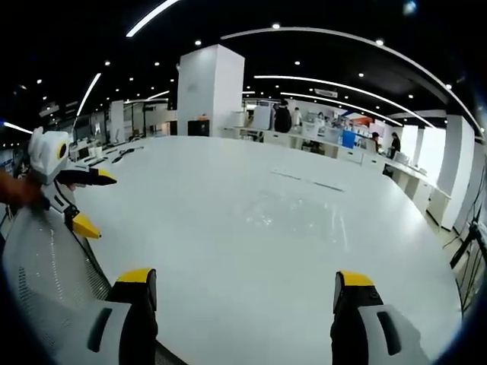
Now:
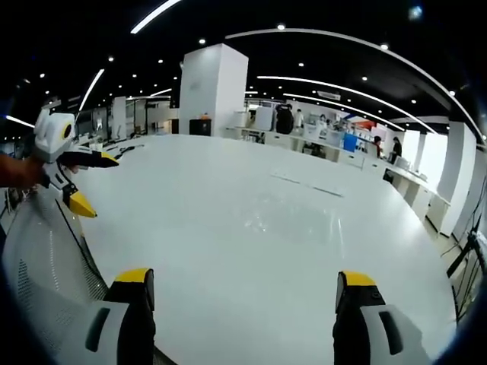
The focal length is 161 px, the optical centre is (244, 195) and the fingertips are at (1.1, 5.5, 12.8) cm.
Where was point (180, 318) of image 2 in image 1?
[184, 318]
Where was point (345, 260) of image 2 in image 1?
[348, 254]
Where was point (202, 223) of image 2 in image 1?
[203, 221]
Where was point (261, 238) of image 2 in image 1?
[261, 236]
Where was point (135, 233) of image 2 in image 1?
[136, 233]
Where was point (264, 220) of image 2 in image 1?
[265, 216]
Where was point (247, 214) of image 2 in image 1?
[247, 212]
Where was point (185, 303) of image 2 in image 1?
[188, 301]
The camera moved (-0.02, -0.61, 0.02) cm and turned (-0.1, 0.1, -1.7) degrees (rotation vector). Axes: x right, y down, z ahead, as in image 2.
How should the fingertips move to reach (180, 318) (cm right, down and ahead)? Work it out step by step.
Same point in image 1: (184, 318)
Lens distortion: too large to triangulate
Estimated depth: about 14.0 cm
Right of the camera: about -7.6 cm
Down from the camera: about 14.8 cm
From the fingertips = (right, down, depth) - fingertips = (-7.6, 14.8, 14.0) - (1.1, 5.5, 12.8) = (-8.7, 9.3, 1.2) cm
Is that point where the fingertips would close? no
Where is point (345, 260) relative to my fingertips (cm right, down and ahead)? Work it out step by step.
Same point in image 1: (348, 254)
Lens distortion: too large to triangulate
Estimated depth: about 24.2 cm
Right of the camera: about 19.2 cm
Down from the camera: about 12.2 cm
From the fingertips = (right, down, depth) - fingertips = (19.2, 12.2, 24.2) - (1.1, 5.5, 12.8) = (18.1, 6.7, 11.4) cm
Is that point where the fingertips would close? no
